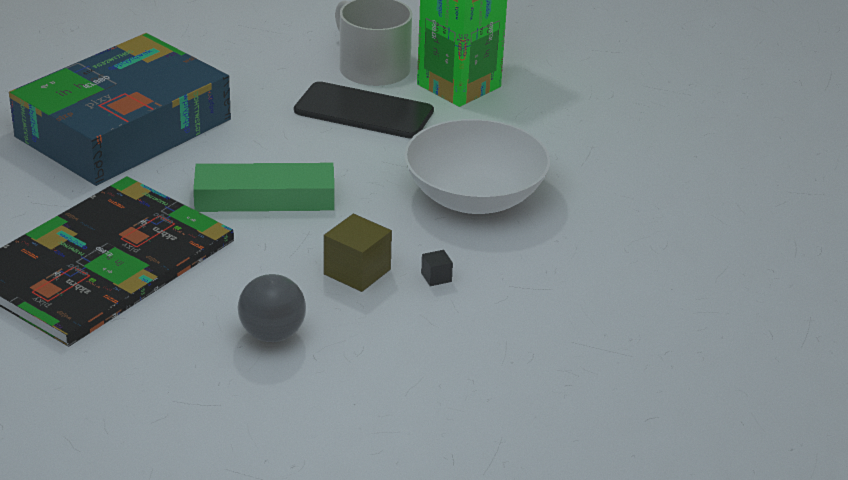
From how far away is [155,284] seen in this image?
1.660 m

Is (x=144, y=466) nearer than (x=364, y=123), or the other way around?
(x=144, y=466)

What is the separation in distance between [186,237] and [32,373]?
244 millimetres

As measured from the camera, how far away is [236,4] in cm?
219.0

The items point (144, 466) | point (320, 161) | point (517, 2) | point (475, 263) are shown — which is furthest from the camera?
point (517, 2)

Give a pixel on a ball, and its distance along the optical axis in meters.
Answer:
(271, 308), 1.561 meters

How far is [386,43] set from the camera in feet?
6.536

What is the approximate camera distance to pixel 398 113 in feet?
6.414

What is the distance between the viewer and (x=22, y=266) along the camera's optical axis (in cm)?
166.7

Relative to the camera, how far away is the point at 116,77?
189.5cm

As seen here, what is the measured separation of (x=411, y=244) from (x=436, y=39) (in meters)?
0.332

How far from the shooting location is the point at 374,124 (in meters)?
1.932

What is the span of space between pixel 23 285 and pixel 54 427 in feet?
0.674

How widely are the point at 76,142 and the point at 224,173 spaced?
16.9cm

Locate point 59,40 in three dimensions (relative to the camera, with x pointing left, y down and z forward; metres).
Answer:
(0.467, -0.256, 2.091)

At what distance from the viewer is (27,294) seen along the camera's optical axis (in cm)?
162.9

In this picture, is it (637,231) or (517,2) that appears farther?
(517,2)

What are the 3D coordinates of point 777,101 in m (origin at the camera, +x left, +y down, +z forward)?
(-0.439, -0.172, 2.027)
